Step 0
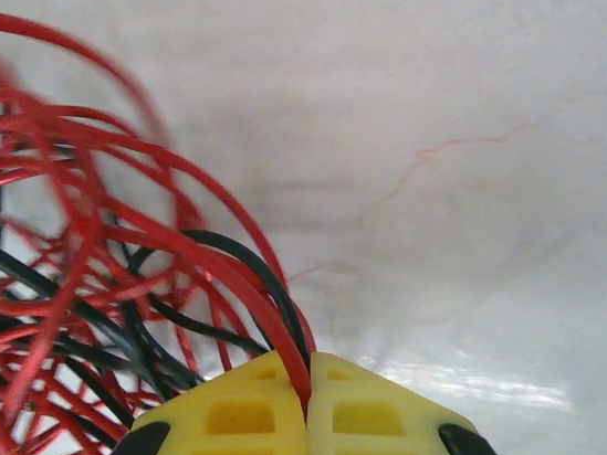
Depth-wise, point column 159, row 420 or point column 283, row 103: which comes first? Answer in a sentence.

Of the two, point column 159, row 420 and point column 283, row 103, the one nearest the camera is point column 159, row 420.

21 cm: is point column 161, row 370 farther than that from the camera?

no

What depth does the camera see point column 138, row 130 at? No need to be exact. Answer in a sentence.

Point column 138, row 130 lies at roughly 17 cm from the camera.

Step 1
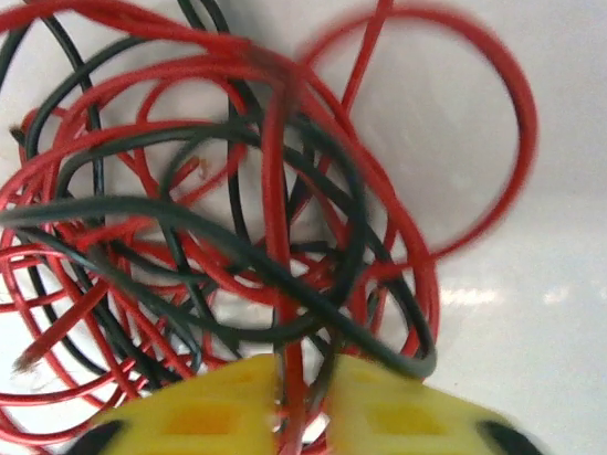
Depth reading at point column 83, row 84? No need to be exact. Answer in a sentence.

The distance between the camera and point column 83, row 84 comes out to 13 cm.

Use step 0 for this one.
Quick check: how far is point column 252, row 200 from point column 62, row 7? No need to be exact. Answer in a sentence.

Point column 62, row 7 lies at a distance from point column 252, row 200 of about 11 cm.

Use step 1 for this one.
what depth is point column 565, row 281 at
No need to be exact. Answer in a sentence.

The depth of point column 565, row 281 is 12 cm.

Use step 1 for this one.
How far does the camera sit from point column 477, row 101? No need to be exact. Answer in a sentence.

From the lens, point column 477, row 101 is about 11 cm away.

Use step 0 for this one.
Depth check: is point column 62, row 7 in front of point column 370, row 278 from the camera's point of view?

no

